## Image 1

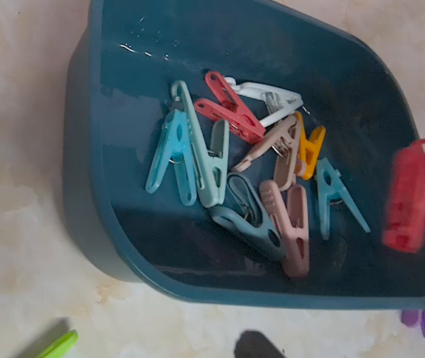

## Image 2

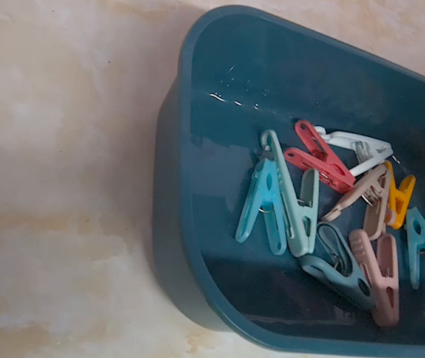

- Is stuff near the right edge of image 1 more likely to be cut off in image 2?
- yes
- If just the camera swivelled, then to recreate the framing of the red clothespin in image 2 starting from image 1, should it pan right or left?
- left
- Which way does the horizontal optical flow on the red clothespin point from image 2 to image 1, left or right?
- left
